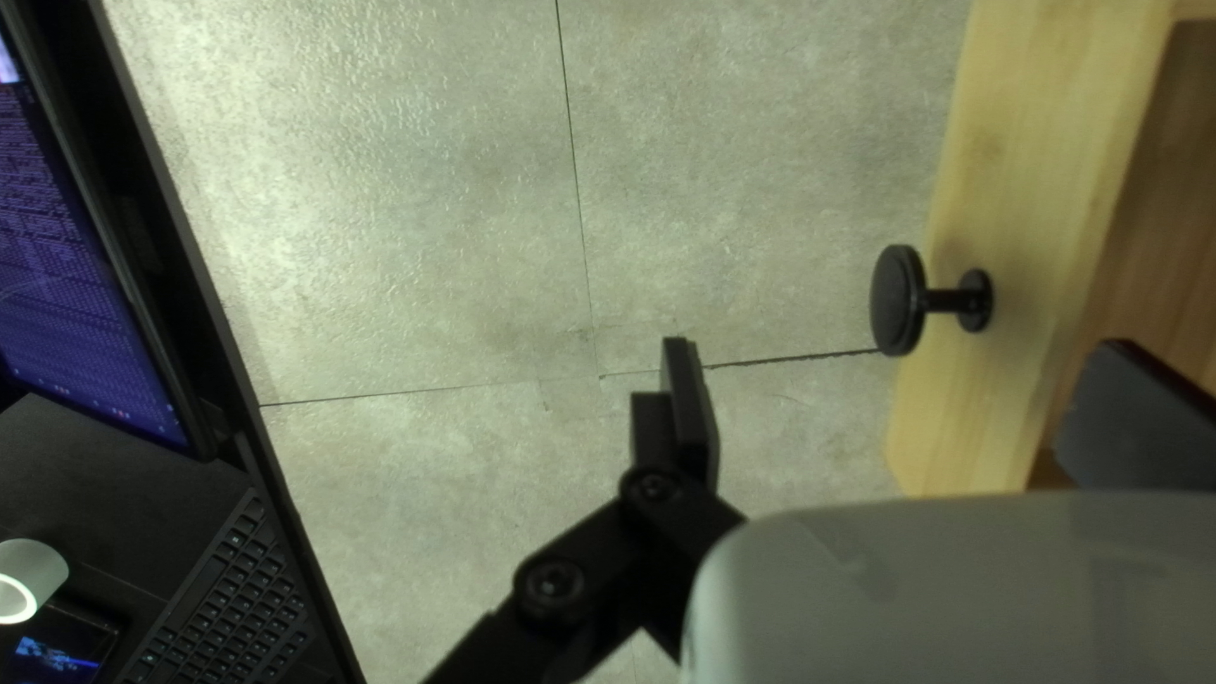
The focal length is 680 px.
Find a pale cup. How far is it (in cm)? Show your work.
Position in the image: (29, 576)
Opposite edges: (34, 540), (34, 614)
Size in the image = 614 - 540 = 74 px
Physical size ≈ 6.3 cm
Depth = focal length · physical size / size in the image = 680 · 6.3 / 74 = 57.9 cm
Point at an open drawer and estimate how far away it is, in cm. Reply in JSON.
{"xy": [1013, 152], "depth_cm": 17.2}
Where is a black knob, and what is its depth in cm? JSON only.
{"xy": [897, 301], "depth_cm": 18.2}
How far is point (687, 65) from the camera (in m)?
0.270
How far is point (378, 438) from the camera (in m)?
0.347
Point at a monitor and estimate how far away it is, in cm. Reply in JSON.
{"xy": [76, 280], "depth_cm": 30.5}
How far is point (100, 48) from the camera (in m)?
0.262
